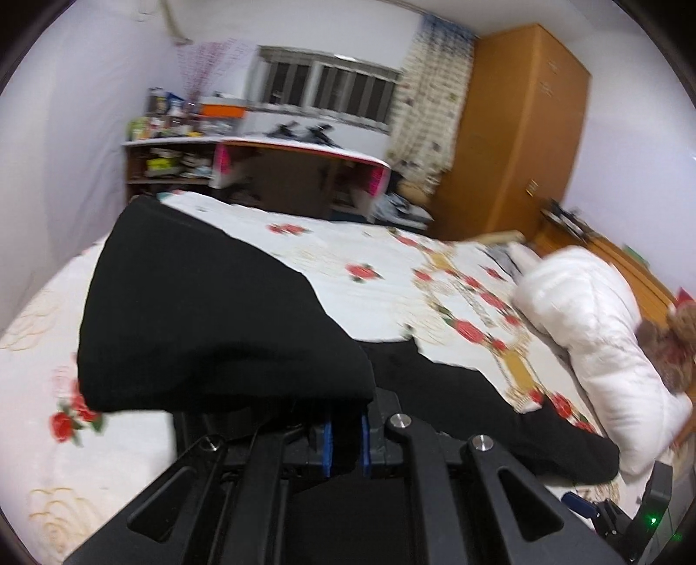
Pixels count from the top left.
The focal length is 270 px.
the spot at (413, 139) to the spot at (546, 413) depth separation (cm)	121.3
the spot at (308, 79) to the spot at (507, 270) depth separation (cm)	25.1
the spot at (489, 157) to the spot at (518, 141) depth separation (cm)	23.9
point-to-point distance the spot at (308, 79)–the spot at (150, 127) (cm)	110.9
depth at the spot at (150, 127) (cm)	108.0
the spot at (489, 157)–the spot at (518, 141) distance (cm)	24.7
